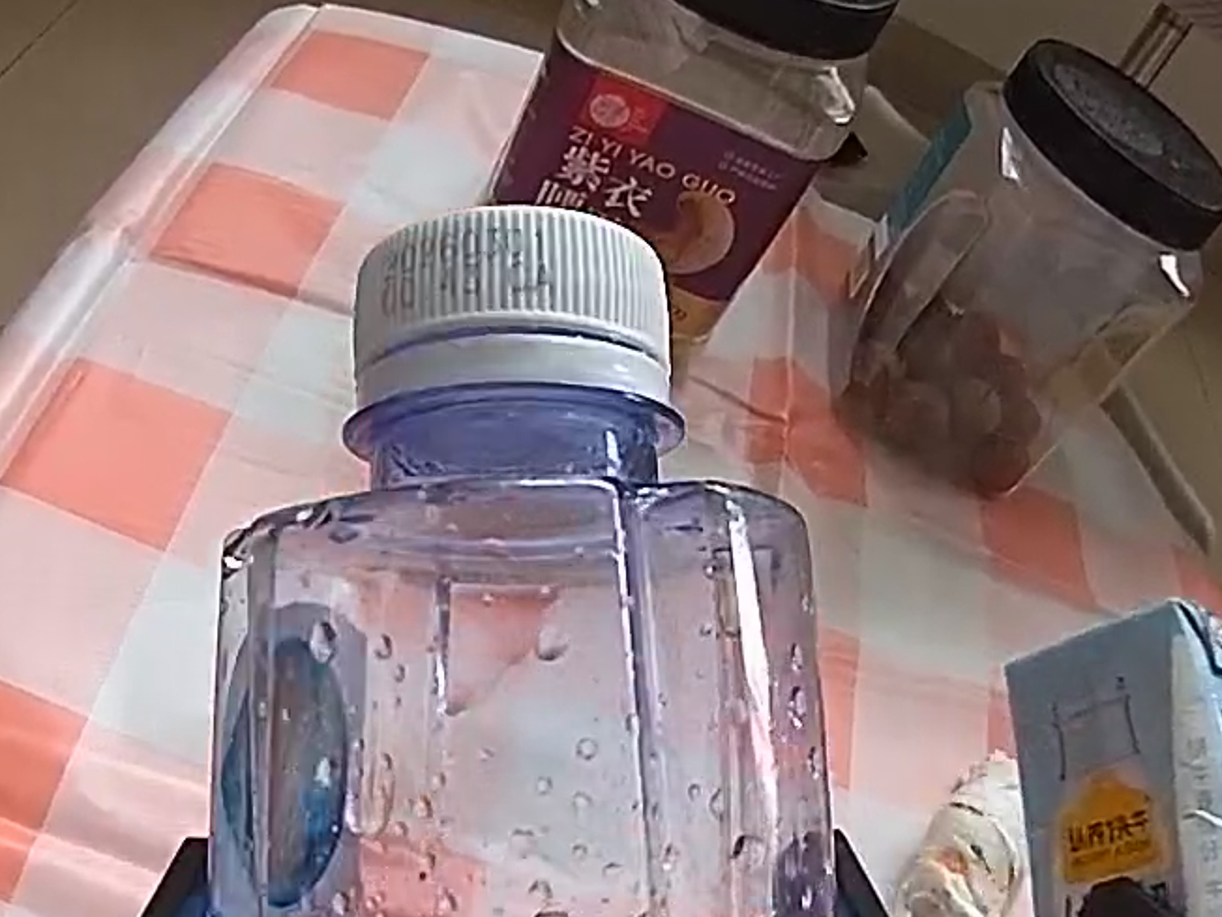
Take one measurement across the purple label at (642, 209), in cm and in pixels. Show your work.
Physical span ≈ 8.9 cm
Edge pixels: (508, 145), (754, 263)
Span in pixels = √((754 - 508)² + (263 - 145)²) = 273 px
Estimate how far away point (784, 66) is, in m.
0.309
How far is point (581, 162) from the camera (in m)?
0.348
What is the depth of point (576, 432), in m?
0.102
